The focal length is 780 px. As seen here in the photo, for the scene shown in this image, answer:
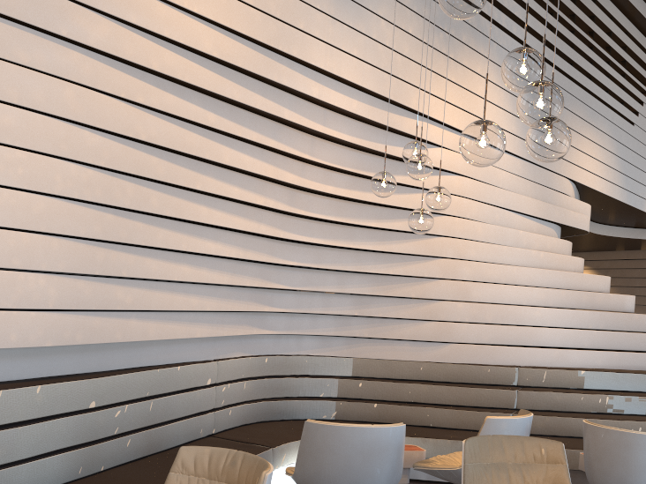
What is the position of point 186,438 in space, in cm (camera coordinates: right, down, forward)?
(-90, 129, 507)

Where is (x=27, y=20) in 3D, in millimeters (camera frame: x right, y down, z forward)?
(-1290, -962, 3594)

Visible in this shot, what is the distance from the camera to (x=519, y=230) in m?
7.36

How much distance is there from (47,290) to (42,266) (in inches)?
4.7

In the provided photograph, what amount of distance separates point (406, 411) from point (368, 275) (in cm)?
117

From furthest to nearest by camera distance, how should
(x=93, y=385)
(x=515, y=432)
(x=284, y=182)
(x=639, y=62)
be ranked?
(x=639, y=62) → (x=284, y=182) → (x=515, y=432) → (x=93, y=385)

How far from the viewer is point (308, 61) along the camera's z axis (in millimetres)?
5084

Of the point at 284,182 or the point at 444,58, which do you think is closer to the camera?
the point at 284,182

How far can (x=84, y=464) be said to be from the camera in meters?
4.03

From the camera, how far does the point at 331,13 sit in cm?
526

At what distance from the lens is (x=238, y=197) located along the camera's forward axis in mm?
5004

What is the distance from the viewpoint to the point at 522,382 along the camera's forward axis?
656 cm

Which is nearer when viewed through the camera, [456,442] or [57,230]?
[57,230]

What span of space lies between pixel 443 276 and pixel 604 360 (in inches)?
68.9

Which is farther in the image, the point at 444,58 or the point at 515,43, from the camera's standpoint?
the point at 515,43

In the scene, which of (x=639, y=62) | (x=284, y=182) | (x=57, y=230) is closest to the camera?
(x=57, y=230)

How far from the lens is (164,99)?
14.1 ft

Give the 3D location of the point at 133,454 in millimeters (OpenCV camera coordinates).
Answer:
(-1098, 1232, 4471)

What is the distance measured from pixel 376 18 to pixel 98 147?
8.24ft

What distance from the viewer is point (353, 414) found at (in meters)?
6.37

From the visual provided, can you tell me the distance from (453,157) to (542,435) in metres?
2.43

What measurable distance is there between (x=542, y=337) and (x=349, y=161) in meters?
2.50

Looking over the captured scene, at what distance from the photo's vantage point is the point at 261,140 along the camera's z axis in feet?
16.4
